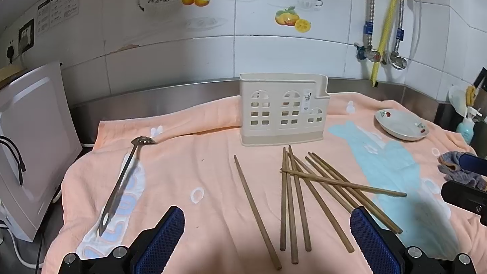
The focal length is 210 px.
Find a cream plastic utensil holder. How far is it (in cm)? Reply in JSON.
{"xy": [284, 111], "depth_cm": 41.6}
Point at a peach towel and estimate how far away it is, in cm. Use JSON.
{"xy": [205, 168], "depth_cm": 37.2}
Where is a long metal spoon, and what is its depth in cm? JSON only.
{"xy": [114, 193], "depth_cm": 28.7}
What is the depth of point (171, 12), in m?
0.354
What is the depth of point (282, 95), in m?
0.395
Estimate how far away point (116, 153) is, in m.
0.345
